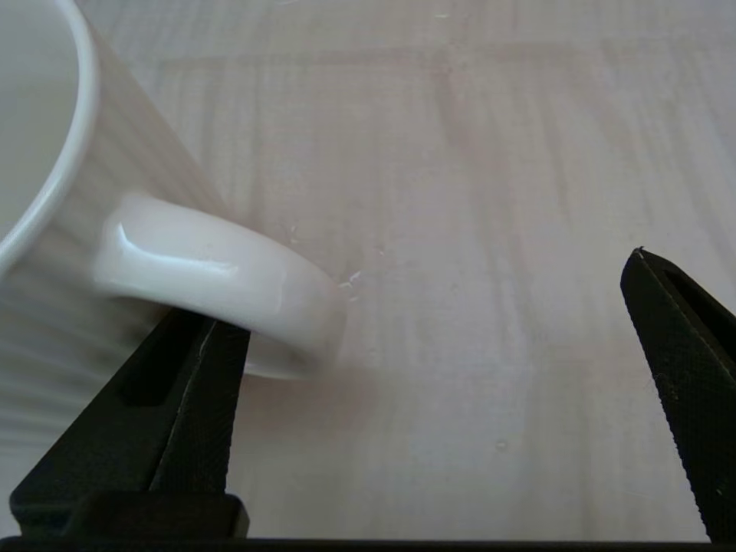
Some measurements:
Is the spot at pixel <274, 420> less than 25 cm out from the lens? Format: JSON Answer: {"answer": true}
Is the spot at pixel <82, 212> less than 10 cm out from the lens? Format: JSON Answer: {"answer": true}
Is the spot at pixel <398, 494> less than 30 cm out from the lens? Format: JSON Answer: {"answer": true}
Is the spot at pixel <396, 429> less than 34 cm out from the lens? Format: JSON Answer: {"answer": true}
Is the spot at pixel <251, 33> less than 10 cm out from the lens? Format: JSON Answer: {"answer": false}
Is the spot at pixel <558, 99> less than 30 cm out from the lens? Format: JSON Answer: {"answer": true}
